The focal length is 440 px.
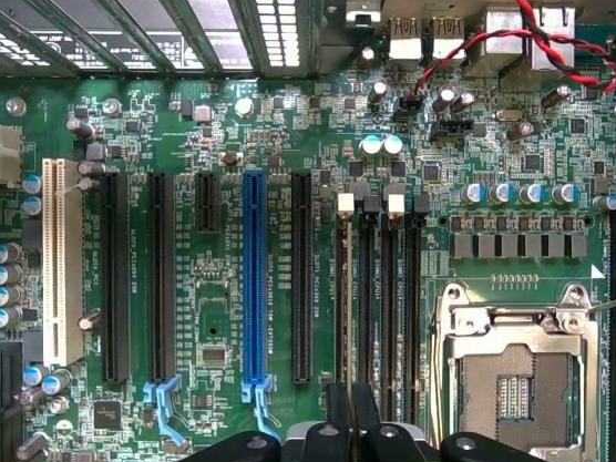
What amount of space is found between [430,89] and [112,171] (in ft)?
0.48

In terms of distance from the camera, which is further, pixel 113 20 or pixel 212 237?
pixel 212 237

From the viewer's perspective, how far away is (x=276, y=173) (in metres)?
0.20

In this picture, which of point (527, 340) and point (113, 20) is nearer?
point (113, 20)

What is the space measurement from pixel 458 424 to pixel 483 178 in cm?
11.1

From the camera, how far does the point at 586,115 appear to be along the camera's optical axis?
0.639 feet

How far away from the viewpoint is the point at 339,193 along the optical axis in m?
0.20

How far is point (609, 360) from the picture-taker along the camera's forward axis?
19.4 centimetres

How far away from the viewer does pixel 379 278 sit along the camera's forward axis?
0.19 meters

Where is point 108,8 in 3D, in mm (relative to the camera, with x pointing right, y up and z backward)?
(-62, 69, -136)

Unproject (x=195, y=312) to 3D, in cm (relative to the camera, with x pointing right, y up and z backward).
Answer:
(-5.0, -3.7, -19.5)

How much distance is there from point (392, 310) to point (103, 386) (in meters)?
0.13

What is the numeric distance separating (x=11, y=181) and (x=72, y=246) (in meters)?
0.04

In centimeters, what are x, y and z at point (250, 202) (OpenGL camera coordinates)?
(-2.4, 1.2, -18.8)

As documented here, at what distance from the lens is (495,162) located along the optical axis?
195 millimetres

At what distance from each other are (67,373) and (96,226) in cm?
6.7

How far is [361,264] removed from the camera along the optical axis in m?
0.19

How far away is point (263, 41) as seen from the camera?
15.7cm

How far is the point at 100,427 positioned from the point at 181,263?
8.2 centimetres

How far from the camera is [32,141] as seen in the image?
0.638ft
